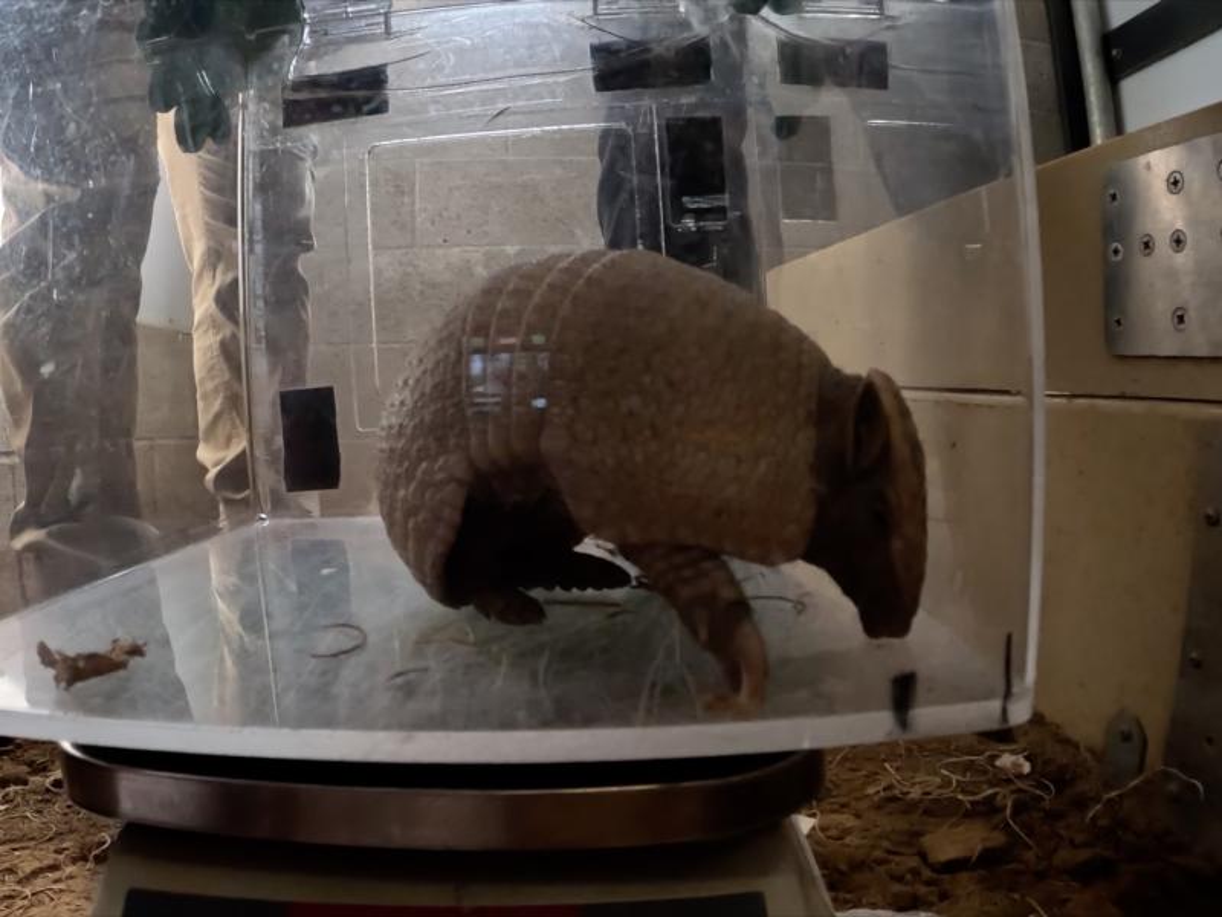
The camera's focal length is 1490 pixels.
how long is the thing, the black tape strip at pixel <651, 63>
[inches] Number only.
2.8
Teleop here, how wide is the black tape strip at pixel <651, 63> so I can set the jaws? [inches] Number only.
1.1
